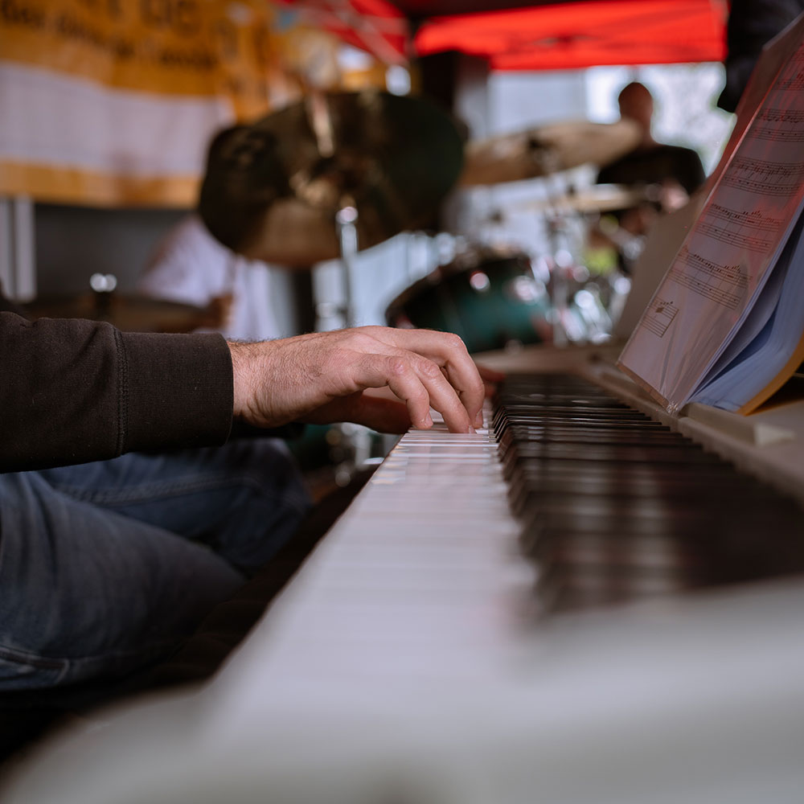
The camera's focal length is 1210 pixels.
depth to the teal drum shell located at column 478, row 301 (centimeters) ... 290
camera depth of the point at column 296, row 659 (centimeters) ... 115
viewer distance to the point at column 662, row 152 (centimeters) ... 380
